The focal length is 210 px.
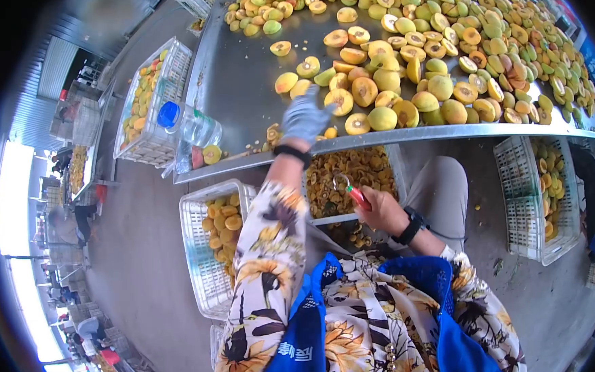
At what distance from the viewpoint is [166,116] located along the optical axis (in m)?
0.405

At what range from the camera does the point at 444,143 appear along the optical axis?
710 mm

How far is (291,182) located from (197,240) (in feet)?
2.338

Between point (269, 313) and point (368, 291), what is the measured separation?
0.514 ft

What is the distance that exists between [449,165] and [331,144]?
282 mm

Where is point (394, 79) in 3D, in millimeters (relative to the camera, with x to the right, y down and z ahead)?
(216, -248, 392)

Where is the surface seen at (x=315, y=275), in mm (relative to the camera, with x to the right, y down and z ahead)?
(25, 131, 283)

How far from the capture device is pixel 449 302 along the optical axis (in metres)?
0.209

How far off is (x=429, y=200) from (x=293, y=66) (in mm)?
568

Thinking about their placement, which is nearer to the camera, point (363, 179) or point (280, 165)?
point (280, 165)

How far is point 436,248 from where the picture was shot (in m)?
0.287

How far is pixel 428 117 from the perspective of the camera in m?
0.392

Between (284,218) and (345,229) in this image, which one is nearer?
(284,218)

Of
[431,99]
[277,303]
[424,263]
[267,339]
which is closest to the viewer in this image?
[267,339]

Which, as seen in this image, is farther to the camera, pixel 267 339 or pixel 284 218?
pixel 284 218

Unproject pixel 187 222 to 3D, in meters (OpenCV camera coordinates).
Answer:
(-0.475, 0.151, 0.799)

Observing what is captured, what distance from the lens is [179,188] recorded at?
1.157 m

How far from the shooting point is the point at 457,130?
0.331 meters

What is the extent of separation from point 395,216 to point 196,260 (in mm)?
800

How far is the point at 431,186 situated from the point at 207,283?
2.985 ft

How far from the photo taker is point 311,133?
33.5 centimetres

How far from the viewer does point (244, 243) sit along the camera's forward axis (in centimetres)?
29.8

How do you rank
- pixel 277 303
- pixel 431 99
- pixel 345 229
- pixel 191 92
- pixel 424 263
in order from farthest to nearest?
pixel 345 229
pixel 191 92
pixel 431 99
pixel 424 263
pixel 277 303
